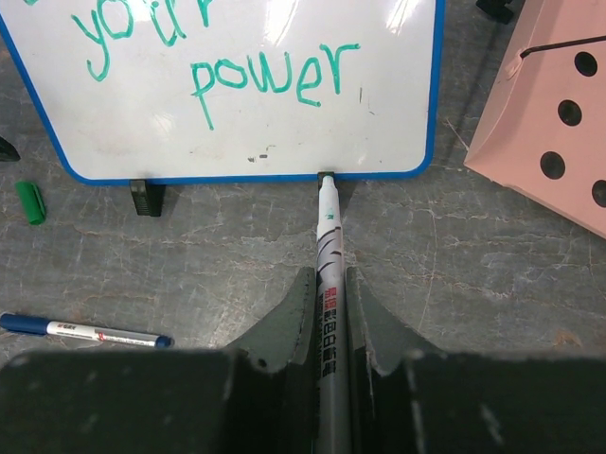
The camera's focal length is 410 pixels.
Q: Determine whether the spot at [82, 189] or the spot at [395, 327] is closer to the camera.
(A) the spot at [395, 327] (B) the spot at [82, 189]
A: A
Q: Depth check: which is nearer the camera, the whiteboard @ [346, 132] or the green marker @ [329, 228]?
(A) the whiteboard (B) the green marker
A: B
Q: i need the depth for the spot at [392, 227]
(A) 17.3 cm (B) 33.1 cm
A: B
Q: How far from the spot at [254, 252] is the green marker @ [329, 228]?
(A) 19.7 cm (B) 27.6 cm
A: A
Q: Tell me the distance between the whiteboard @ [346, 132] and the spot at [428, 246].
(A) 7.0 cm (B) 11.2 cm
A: B
